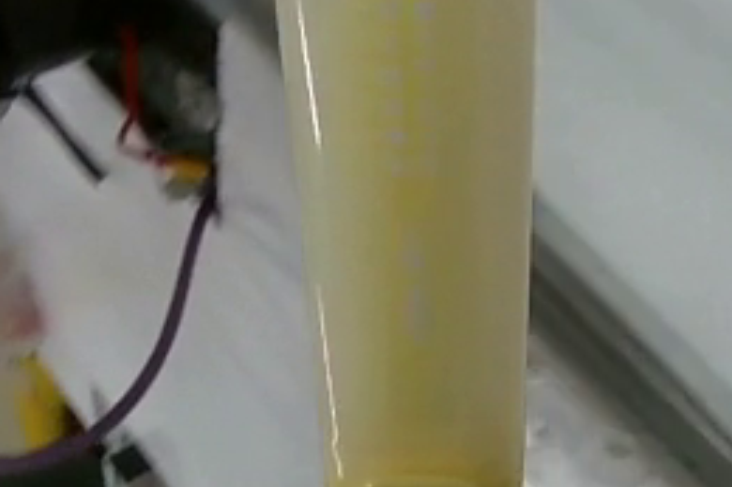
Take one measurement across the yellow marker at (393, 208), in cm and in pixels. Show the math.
Real size: about 2.1 cm
Endpoints: (305, 208), (527, 208)
Size in the image = 527 - 305 = 222 px
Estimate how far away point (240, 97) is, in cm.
46.8
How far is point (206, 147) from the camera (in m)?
0.512
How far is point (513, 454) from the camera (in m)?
0.120
